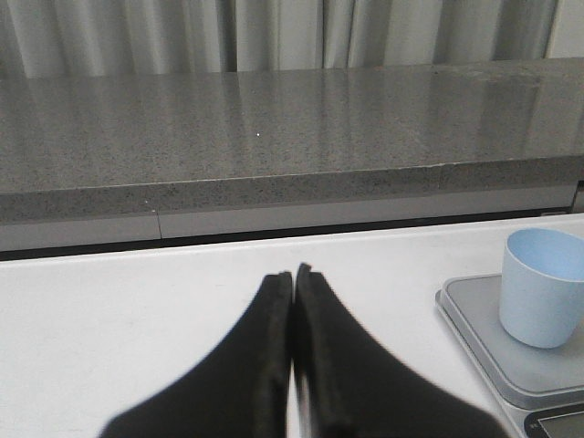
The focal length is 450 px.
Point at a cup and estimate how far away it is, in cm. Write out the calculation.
Position in the image: (542, 283)
Endpoints: (541, 229), (541, 347)
Span in pixels = 347 − 229 = 118 px
Physical span ≈ 10.0 cm
Distance = focal length × physical span ÷ span in pixels = 450 × 10.0 ÷ 118 = 38.1 cm
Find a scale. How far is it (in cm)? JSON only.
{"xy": [536, 383], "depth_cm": 35.6}
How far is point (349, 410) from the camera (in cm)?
6.2
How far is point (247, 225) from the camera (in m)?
0.604
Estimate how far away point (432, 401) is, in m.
0.064
